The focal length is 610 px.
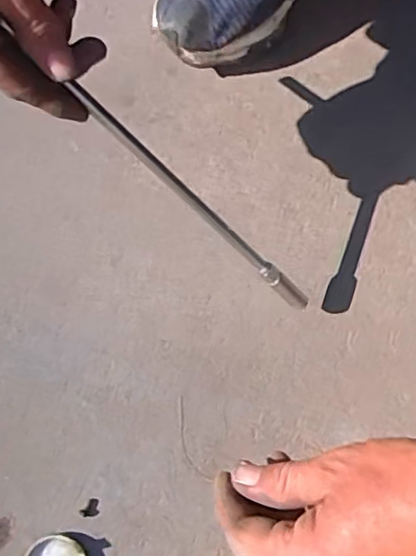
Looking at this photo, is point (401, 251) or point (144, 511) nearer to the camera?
point (144, 511)

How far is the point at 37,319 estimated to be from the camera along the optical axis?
1.610ft

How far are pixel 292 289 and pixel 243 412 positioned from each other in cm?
10.5

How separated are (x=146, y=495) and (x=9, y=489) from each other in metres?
0.11

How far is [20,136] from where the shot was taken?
533 mm

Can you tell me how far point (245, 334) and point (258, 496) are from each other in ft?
0.68

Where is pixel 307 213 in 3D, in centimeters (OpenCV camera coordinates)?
(8.6, -5.5, 52.9)

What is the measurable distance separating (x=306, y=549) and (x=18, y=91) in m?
0.27

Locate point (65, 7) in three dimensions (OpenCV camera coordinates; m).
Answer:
(-0.080, -0.153, 0.347)

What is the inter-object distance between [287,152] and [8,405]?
1.053ft

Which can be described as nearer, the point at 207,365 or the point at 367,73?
the point at 207,365

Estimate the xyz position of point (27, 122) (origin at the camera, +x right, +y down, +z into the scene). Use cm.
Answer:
(-15.9, -13.6, 53.4)

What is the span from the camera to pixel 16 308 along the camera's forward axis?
0.49 m

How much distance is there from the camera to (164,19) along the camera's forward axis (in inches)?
20.40

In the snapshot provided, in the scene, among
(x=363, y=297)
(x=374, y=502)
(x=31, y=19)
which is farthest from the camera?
(x=363, y=297)

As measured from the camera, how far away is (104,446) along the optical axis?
0.47m

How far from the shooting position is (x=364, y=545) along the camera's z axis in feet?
0.81

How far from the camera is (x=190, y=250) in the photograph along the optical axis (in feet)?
1.68

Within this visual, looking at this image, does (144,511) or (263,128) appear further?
(263,128)

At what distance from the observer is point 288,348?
0.50 metres

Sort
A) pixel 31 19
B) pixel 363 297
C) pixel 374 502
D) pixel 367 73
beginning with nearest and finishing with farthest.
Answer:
pixel 374 502
pixel 31 19
pixel 363 297
pixel 367 73

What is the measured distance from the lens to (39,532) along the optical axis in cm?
44.5

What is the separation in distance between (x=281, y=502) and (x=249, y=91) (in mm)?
384
